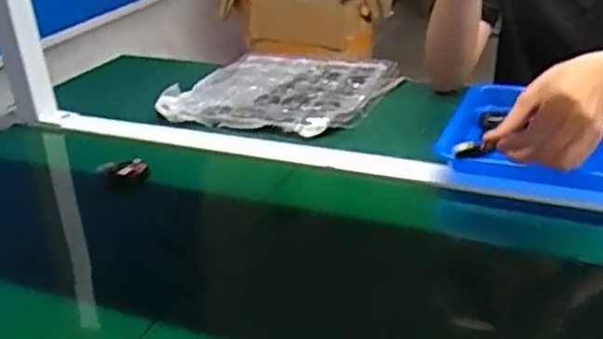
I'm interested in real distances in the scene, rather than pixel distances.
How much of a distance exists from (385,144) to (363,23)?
128.1 cm

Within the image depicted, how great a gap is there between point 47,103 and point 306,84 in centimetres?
36.8

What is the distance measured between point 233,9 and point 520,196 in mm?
1489

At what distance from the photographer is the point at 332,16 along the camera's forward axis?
1.973 m

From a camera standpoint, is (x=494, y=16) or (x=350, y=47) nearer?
(x=494, y=16)

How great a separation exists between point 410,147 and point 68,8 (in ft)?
3.366

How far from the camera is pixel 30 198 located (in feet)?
3.066

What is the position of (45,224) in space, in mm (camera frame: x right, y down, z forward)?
(-378, 82, 944)

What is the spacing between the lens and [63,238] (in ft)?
3.151

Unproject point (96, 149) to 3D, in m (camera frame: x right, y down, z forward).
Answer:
(-0.280, -0.027, 0.874)

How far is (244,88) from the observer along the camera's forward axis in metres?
0.938

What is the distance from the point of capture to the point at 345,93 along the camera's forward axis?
0.907 m

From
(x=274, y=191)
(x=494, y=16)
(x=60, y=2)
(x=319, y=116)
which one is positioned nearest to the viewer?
(x=274, y=191)

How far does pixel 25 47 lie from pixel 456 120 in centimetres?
56.5

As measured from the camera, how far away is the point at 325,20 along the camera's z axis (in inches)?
77.98

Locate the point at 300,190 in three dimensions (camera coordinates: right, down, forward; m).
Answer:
(-0.002, 0.023, 0.704)

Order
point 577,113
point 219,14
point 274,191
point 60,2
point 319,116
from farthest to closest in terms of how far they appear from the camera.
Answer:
point 219,14 → point 60,2 → point 319,116 → point 274,191 → point 577,113

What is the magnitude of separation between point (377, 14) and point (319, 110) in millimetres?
1226

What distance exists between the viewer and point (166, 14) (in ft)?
6.439

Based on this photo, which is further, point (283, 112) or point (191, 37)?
point (191, 37)

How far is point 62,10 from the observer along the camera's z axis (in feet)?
4.813

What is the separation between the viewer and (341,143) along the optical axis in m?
0.799

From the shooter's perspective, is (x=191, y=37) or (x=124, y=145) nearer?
(x=124, y=145)
